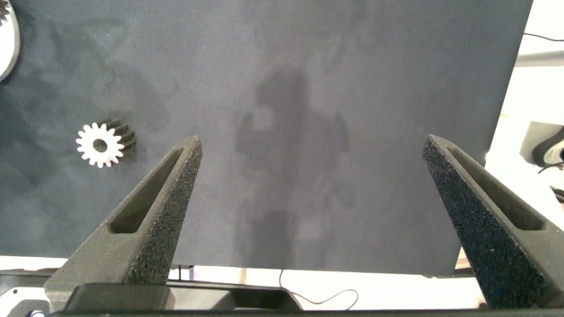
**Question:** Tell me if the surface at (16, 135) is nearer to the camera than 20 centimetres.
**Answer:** No

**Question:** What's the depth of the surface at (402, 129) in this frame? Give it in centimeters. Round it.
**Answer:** About 35 centimetres

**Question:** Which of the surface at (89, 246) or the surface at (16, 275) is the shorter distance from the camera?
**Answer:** The surface at (89, 246)

